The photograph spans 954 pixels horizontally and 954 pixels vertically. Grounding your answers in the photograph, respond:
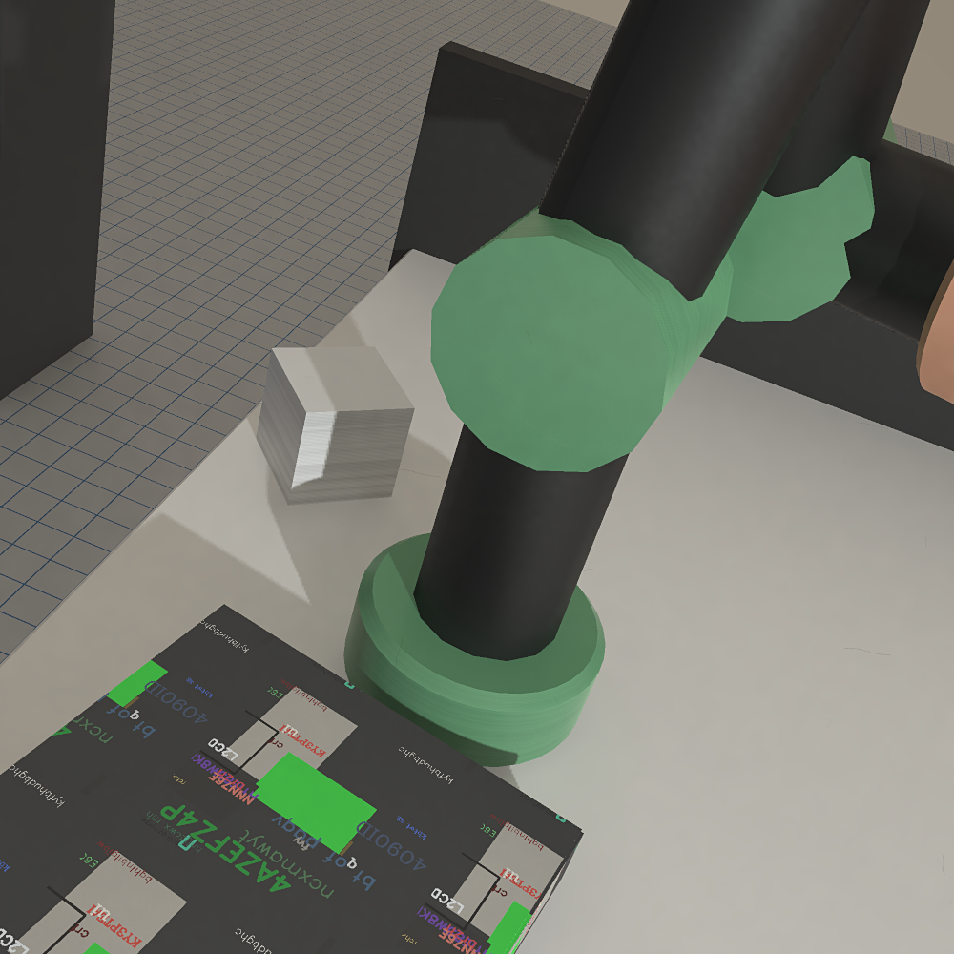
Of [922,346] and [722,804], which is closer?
[922,346]

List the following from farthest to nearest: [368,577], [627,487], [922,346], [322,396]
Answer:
[627,487], [322,396], [368,577], [922,346]

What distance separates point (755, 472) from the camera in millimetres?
584

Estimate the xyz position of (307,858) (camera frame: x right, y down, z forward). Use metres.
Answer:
(-0.046, 0.103, 0.314)

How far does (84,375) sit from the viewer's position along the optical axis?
1.73 metres

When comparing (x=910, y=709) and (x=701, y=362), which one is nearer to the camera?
(x=910, y=709)

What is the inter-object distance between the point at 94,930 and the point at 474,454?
162mm

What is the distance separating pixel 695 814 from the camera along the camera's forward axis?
39.3cm

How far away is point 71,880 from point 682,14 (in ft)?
0.84

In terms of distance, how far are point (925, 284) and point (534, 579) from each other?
0.14m

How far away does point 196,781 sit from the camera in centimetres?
32.5

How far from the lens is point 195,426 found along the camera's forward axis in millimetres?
1695

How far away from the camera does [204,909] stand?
0.29m

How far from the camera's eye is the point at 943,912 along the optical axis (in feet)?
1.27

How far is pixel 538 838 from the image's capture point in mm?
339

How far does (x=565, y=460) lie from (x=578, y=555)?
0.06 m

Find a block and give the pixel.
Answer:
(333, 424)

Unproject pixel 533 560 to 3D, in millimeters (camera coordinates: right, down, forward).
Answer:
(17, 25, 353)
